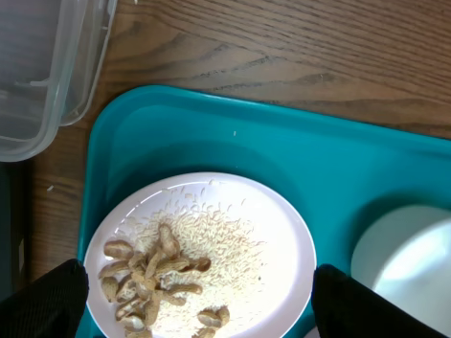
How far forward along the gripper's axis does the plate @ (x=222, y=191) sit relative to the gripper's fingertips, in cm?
13.2

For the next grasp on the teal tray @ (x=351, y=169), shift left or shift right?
right

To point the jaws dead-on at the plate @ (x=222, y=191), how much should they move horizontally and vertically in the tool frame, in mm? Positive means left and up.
[-16, -48]

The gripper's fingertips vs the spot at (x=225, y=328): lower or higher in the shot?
higher

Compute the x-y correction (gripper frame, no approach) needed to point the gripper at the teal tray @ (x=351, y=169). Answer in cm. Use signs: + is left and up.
[-12.4, -4.2]

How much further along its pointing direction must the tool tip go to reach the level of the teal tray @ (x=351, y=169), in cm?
15.7

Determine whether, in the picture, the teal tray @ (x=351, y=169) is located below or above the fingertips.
above

